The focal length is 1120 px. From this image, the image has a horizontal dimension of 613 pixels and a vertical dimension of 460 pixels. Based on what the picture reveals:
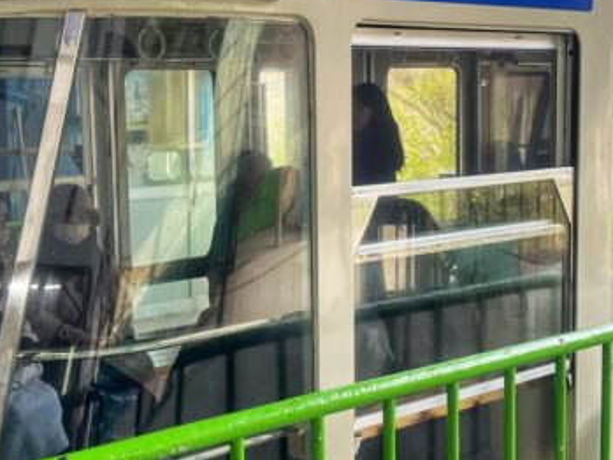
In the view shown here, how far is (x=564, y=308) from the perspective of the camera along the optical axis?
109 inches

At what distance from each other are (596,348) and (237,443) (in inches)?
52.9

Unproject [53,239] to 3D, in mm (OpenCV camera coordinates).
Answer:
(-458, 17, 2030)

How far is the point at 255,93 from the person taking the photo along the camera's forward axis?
2.20 m

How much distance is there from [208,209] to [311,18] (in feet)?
1.40

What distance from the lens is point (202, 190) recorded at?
86.2 inches

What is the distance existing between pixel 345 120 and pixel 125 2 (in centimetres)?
51

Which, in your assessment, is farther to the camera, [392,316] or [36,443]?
[392,316]

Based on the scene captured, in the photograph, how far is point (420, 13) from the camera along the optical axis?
236 cm

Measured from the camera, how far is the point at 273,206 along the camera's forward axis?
2243 mm

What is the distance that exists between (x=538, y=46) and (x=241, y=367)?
1.07m

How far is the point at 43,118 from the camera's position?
6.61 ft

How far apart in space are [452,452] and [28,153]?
971 millimetres

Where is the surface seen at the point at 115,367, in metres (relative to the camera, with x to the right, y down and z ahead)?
(-0.36, 0.26, 2.09)

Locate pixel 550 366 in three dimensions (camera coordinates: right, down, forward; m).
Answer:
(0.61, 0.34, 2.80)

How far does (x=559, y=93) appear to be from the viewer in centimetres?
271

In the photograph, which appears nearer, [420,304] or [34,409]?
[34,409]

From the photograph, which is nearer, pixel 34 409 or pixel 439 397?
pixel 34 409

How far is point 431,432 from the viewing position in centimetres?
263

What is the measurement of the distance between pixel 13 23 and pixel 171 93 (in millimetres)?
317

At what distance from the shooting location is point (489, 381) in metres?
2.62
